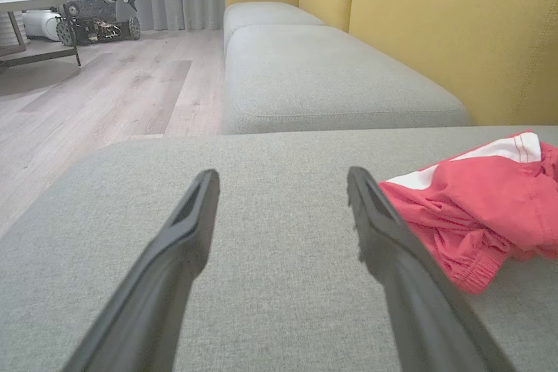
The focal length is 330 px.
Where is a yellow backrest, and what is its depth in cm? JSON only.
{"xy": [521, 20], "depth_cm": 65.7}
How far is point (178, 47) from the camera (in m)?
2.772
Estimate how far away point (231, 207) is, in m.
0.342
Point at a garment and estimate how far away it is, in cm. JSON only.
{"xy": [506, 201], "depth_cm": 24.2}
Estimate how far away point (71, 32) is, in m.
2.591
